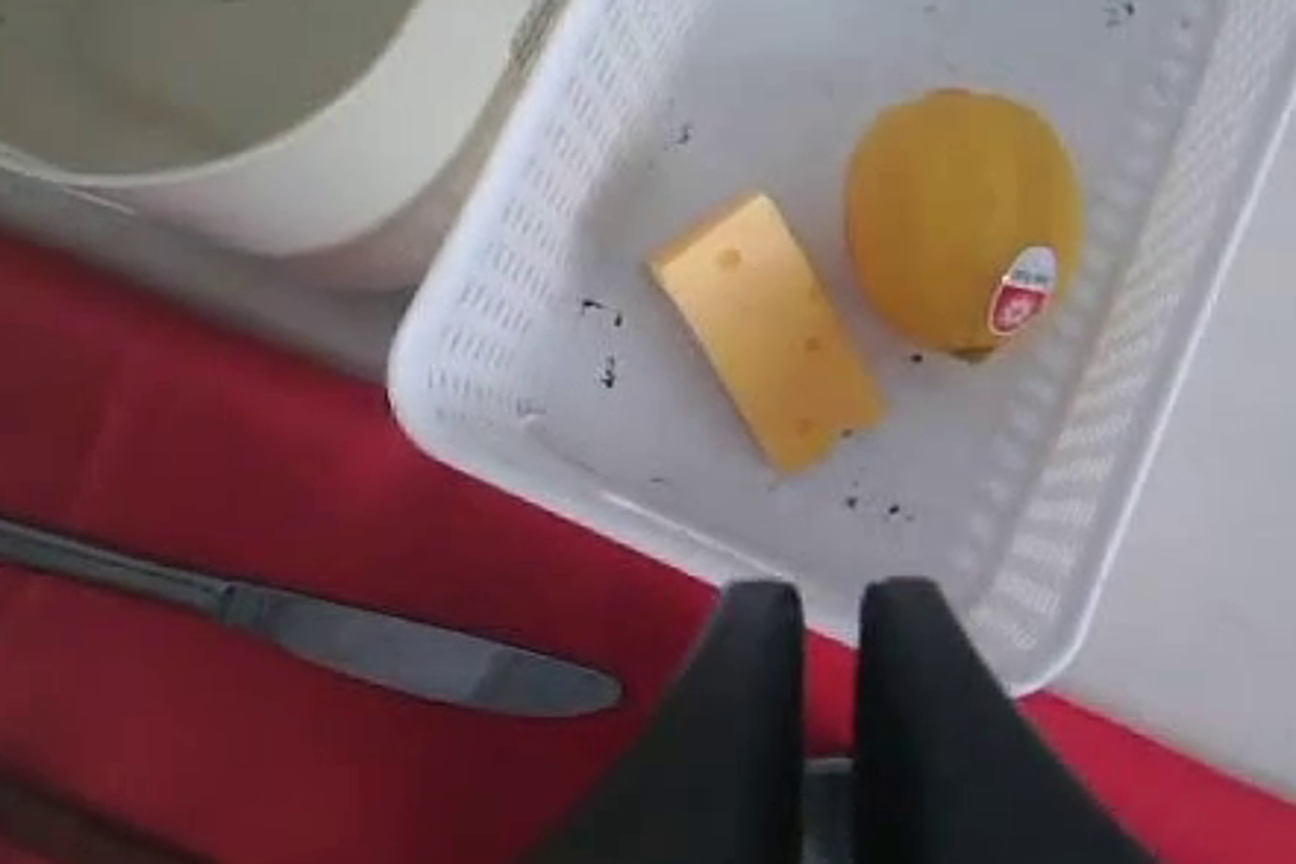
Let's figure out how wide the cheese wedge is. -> approx. 33 mm
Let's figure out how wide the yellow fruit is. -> approx. 55 mm
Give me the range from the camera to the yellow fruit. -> approx. 328 mm
